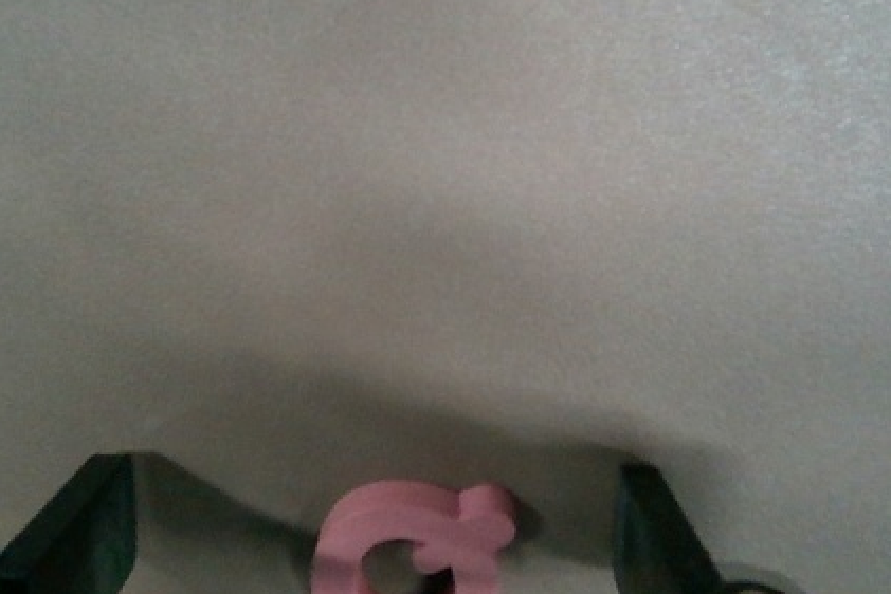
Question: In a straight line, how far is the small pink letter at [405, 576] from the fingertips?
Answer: I'd put it at 1.8 cm.

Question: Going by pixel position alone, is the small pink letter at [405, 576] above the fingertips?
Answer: No.

